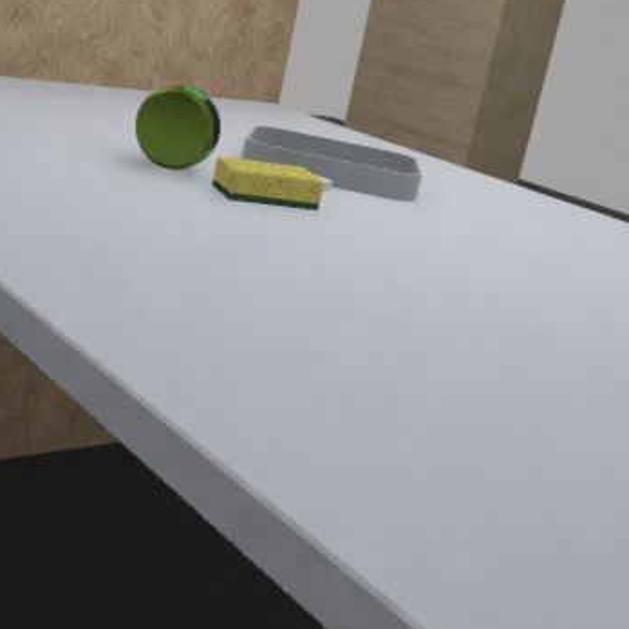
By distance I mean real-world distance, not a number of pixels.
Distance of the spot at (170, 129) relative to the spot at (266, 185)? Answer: ~5 inches
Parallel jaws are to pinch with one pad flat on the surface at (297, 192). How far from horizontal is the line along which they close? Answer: ~1 degree
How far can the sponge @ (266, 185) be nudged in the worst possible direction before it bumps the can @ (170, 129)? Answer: ~1 inch
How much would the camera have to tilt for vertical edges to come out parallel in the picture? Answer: ~17 degrees
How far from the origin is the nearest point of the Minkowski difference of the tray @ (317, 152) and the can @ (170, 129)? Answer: ~3 inches
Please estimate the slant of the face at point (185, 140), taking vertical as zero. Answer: ~0 degrees
